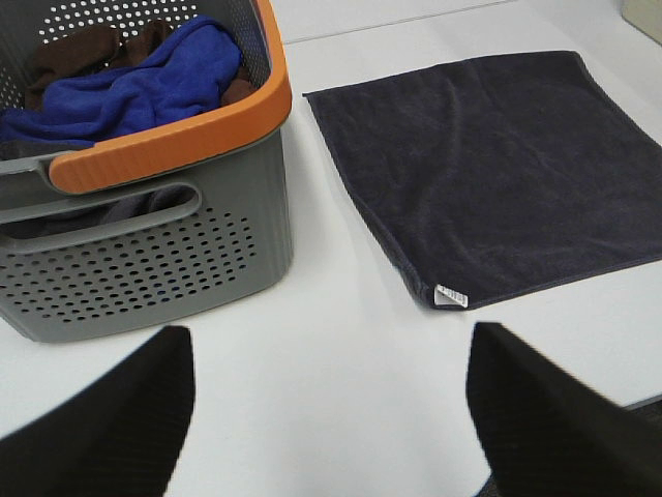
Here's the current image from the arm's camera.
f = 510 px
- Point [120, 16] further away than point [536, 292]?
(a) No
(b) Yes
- (b)
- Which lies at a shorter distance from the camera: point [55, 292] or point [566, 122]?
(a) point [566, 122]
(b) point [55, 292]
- (b)
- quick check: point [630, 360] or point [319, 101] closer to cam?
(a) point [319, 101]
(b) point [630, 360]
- (b)
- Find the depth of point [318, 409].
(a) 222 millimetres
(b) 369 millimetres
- (b)
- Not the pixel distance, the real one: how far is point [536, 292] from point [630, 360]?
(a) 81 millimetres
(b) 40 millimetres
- (a)
